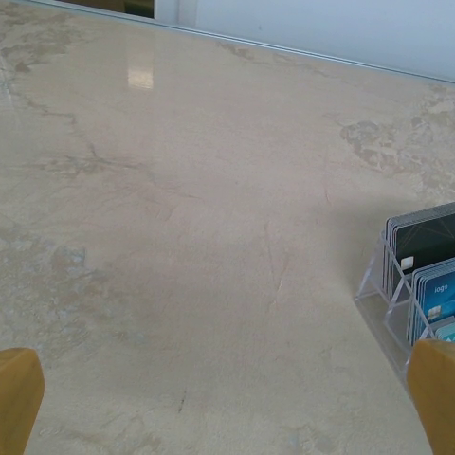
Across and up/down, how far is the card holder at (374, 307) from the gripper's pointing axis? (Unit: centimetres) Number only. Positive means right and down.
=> 12.1, 11.3
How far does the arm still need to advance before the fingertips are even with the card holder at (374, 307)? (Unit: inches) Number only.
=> 6.4
